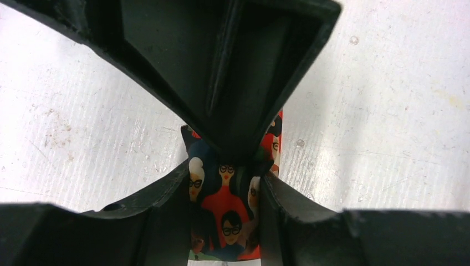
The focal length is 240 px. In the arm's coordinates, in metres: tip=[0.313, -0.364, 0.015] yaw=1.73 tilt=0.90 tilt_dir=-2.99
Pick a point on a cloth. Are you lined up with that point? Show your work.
Cloth: at (224, 183)
Going straight down, the gripper lands at: (225, 163)
Error right in the image ≈ 0.000 m
Error up in the image ≈ -0.005 m
Image right, in the arm's axes = (cos(yaw), sin(yaw)) = (cos(1.73), sin(1.73)) = (-0.159, 0.987)
Image up, in the arm's axes = (-sin(yaw), cos(yaw)) = (-0.987, -0.159)
Move = error right * image right + error up * image up = 0.000 * (-0.159, 0.987) + (-0.005) * (-0.987, -0.159) = (0.005, 0.001) m
Goal = tip + move = (0.313, -0.364) + (0.005, 0.001) = (0.318, -0.363) m
Length of the move = sqrt(0.005^2 + 0.001^2) = 0.005 m
Lined up (within 0.02 m)? 0.005 < 0.02, so yes
